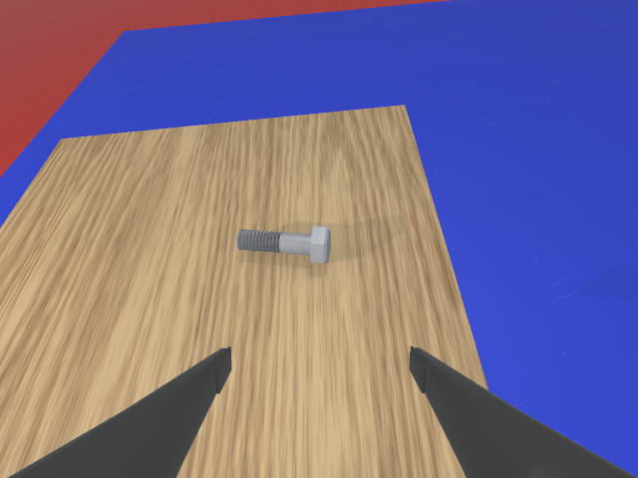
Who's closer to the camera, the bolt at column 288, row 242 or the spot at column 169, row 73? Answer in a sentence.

The bolt at column 288, row 242 is closer.

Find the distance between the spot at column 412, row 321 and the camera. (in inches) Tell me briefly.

7.9 inches.

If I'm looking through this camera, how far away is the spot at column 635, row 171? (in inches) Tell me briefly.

9.9 inches or so.

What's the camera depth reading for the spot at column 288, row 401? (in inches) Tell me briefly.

Depth: 7.2 inches.

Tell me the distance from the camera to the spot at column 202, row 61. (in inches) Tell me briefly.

Estimated at 16.8 inches.

